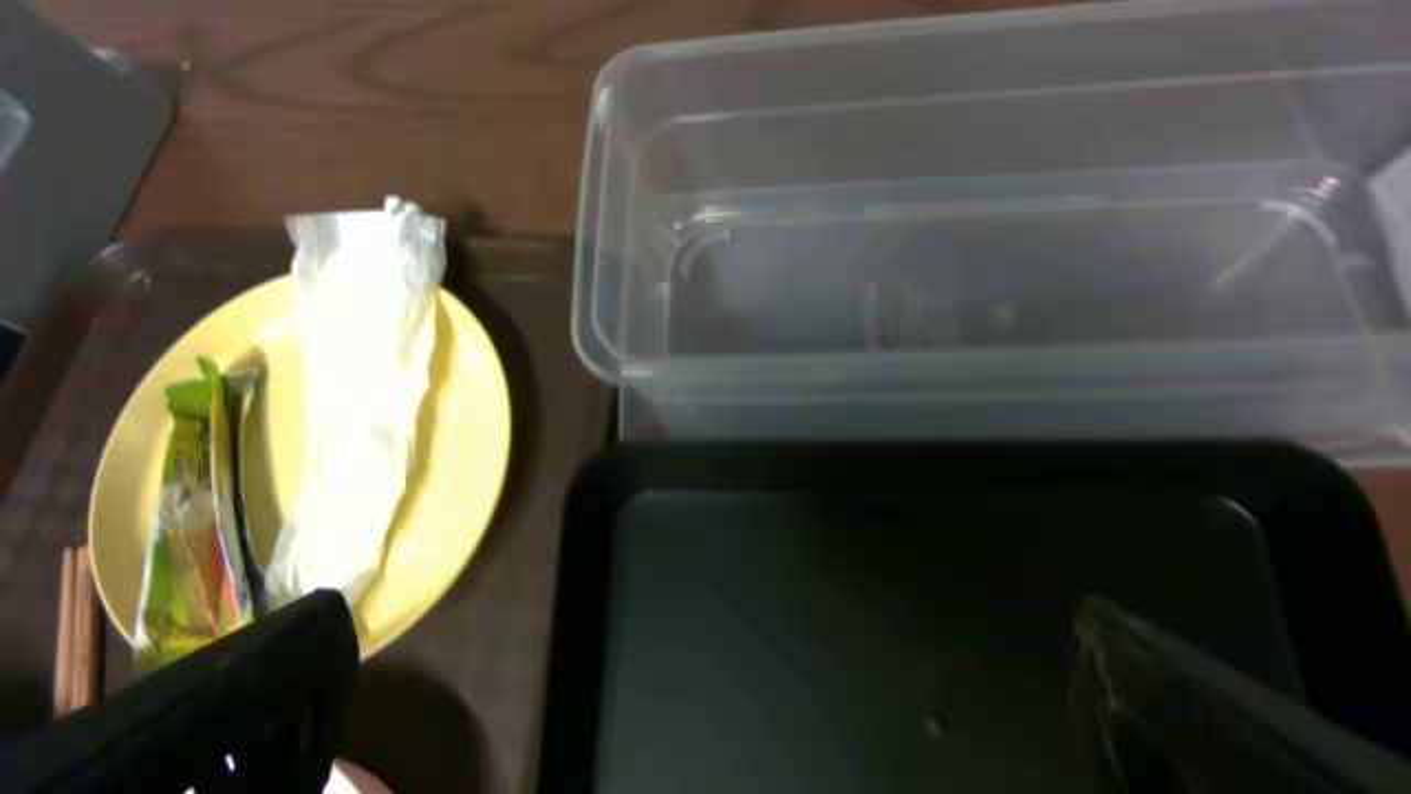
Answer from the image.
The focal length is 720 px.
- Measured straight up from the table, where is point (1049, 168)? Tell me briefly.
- Point (1049, 168) is 3.1 centimetres above the table.
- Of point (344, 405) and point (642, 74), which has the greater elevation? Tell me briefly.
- Of point (344, 405) and point (642, 74), point (642, 74) is higher.
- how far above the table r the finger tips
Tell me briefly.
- The tool tip's height over the table is 19.1 centimetres.
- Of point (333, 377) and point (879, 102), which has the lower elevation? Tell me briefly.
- The one that's lower is point (333, 377).
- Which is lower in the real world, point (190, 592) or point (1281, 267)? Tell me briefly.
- Of point (190, 592) and point (1281, 267), point (1281, 267) is lower.
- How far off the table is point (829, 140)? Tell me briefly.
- Relative to the table, the height of point (829, 140) is 5.6 centimetres.
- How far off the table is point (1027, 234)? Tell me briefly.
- Relative to the table, the height of point (1027, 234) is 0.0 centimetres.
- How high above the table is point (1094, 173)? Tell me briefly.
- Relative to the table, the height of point (1094, 173) is 2.7 centimetres.
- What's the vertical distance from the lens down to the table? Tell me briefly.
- The camera is 29.1 centimetres above the table.
